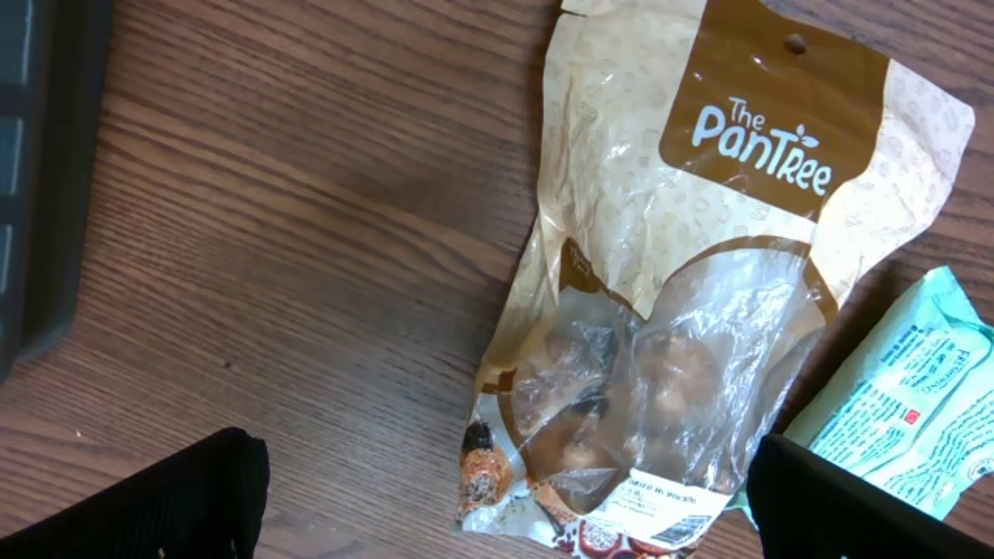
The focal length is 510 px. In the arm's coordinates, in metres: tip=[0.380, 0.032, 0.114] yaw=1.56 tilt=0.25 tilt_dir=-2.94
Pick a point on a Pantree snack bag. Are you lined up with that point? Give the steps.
Pantree snack bag: pixel (754, 146)
Spot straight below the gripper: (511, 303)
Gap right in the picture ≈ 0.076 m
Gap up in the picture ≈ 0.062 m
Picture right, in the arm's axes = (cos(yaw), sin(yaw)) = (cos(1.56), sin(1.56)) = (0.011, 1.000)
Picture up, in the arm's axes = (-sin(yaw), cos(yaw)) = (-1.000, 0.011)
Move = gap right × picture right + gap up × picture up = 0.076 × (0.011, 1.000) + 0.062 × (-1.000, 0.011) = (-0.061, 0.077) m
Goal = tip + move = (0.380, 0.032) + (-0.061, 0.077) = (0.319, 0.109) m
Length of the move = √((-0.061)² + 0.077²) = 0.098 m
Lined up (within 0.02 m)? 0.098 ≥ 0.02, so no
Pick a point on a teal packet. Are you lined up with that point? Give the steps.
Teal packet: pixel (895, 421)
Spot straight below the gripper: (511, 303)
Gap right in the picture ≈ 0.145 m
Gap up in the picture ≈ -0.036 m
Picture right, in the arm's axes = (cos(yaw), sin(yaw)) = (cos(1.56), sin(1.56)) = (0.011, 1.000)
Picture up, in the arm's axes = (-sin(yaw), cos(yaw)) = (-1.000, 0.011)
Move = gap right × picture right + gap up × picture up = 0.145 × (0.011, 1.000) + (-0.036) × (-1.000, 0.011) = (0.038, 0.145) m
Goal = tip + move = (0.380, 0.032) + (0.038, 0.145) = (0.418, 0.177) m
Length of the move = √(0.038² + 0.145²) = 0.150 m
Lined up (within 0.02 m)? 0.150 ≥ 0.02, so no
